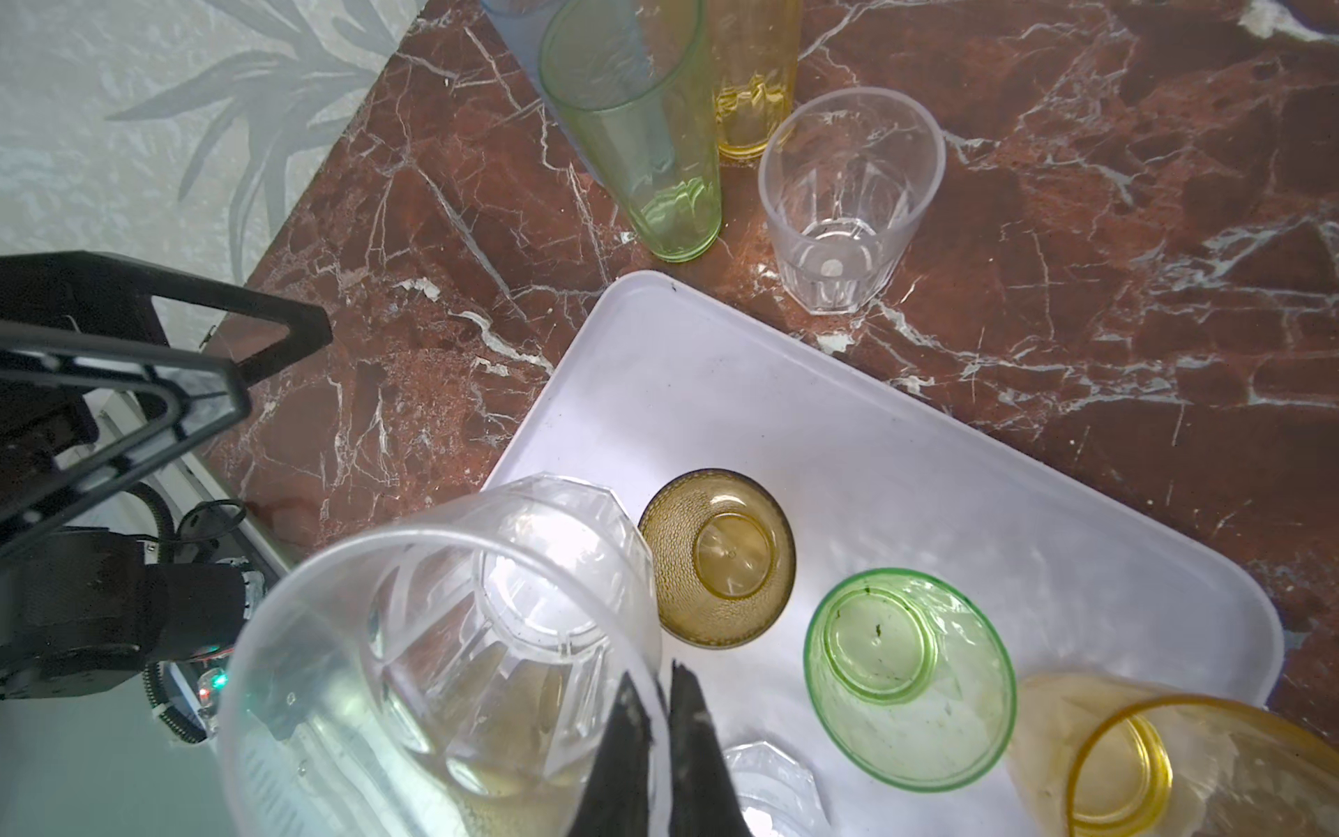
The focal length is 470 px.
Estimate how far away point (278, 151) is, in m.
0.529
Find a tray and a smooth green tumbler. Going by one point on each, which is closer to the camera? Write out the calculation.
Tray: at (676, 390), depth ≈ 32.0 cm
Smooth green tumbler: at (634, 111), depth ≈ 21.5 cm
Depths: 21.5 < 32.0
Closer to the camera: smooth green tumbler
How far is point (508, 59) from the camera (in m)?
0.452
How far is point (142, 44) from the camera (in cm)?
42.2
